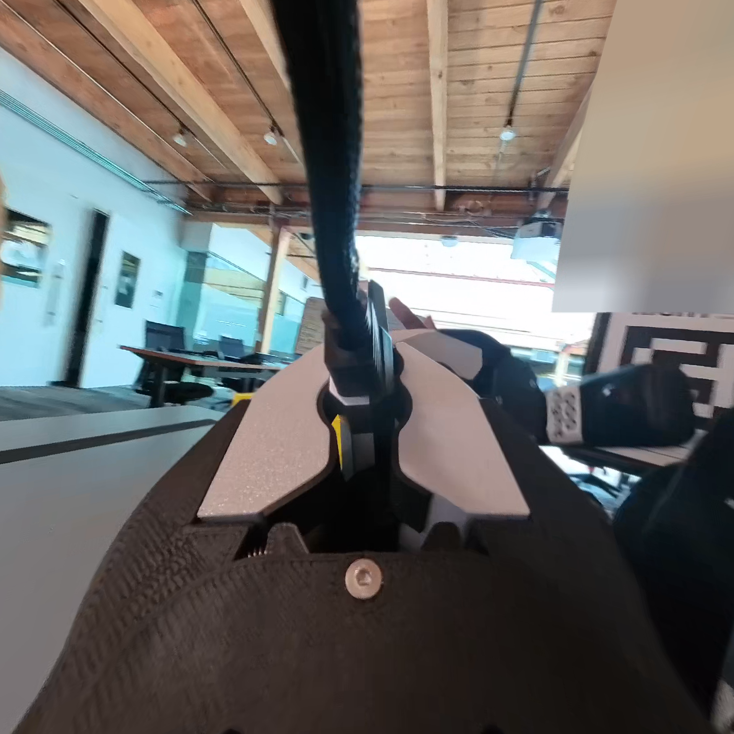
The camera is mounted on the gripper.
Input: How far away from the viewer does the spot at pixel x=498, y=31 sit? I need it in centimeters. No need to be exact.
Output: It's 223 centimeters away.
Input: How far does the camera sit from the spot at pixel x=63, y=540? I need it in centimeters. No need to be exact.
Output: Roughly 25 centimeters.
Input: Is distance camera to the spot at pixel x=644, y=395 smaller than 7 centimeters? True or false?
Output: False
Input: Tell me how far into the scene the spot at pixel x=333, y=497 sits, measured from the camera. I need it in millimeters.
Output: I'd say 73 millimeters.
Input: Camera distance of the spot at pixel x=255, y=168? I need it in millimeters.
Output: Roughly 4110 millimeters from the viewpoint.
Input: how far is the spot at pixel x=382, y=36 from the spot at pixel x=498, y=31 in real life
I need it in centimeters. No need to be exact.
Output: Best guess: 87 centimeters.
